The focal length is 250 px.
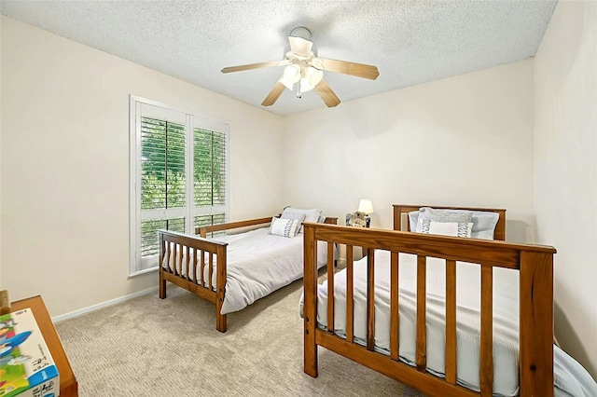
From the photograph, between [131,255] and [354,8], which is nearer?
[354,8]

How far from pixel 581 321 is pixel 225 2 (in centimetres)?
312

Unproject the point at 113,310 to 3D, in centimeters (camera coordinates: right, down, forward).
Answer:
(-181, 110, 246)

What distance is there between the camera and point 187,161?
318 centimetres

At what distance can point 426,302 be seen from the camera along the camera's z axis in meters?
1.30

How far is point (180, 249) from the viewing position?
252cm

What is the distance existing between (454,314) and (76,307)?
3084 millimetres

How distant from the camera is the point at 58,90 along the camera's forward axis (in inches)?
88.4

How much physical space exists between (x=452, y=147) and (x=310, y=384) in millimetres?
2955

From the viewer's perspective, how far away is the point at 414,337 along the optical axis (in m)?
1.25

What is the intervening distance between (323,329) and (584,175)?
5.80 feet

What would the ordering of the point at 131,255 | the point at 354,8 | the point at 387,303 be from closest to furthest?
1. the point at 387,303
2. the point at 354,8
3. the point at 131,255

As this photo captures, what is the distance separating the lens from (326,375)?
1618mm

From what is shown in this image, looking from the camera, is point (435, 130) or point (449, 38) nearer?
point (449, 38)

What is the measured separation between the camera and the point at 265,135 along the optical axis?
14.1 ft

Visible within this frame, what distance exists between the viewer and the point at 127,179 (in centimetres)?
268

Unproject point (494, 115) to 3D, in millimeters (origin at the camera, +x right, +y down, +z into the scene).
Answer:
(2209, -939, 2834)

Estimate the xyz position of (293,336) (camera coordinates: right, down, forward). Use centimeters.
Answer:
(-4, 112, 203)

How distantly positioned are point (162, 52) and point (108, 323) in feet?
8.48

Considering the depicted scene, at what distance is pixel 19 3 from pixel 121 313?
2.62m

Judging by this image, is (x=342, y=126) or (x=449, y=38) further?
(x=342, y=126)

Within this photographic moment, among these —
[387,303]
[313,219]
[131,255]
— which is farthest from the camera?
[313,219]

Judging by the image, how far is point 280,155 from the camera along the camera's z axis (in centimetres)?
462
